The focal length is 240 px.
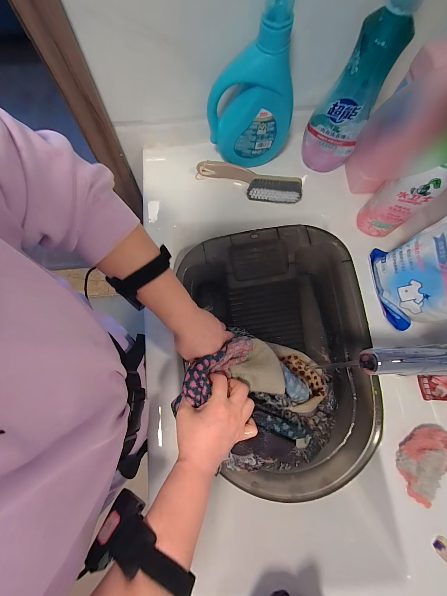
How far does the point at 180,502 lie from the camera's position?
0.809 feet

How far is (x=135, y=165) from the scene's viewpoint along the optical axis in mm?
581

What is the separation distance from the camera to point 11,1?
317mm

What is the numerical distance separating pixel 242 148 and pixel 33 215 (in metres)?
0.418

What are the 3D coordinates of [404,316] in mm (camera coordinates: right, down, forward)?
(309, 35, 442)

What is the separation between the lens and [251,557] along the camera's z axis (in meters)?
0.385

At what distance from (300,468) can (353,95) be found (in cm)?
66.0

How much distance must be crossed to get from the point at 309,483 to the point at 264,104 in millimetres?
642

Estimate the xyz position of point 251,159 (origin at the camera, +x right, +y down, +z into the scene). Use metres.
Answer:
(0.055, -0.284, 0.527)

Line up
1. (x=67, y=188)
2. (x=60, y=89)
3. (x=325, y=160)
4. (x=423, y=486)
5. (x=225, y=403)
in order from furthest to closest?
(x=325, y=160), (x=60, y=89), (x=423, y=486), (x=225, y=403), (x=67, y=188)

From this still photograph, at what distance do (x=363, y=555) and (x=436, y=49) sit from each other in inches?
29.18

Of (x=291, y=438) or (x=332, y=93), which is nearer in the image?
(x=291, y=438)

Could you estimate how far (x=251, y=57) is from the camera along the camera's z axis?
37.3cm

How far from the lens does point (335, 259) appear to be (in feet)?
1.560

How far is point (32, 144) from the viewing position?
0.666ft

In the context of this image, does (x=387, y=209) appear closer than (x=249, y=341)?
No

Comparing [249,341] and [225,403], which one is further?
[249,341]

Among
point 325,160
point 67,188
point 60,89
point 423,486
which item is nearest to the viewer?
point 67,188

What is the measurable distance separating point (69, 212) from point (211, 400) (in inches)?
10.86

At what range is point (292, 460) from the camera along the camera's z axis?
0.450 m

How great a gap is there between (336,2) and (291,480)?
108.6 cm

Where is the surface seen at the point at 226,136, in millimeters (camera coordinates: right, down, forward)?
(2, -304, 478)

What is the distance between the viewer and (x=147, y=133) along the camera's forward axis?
52.0 cm
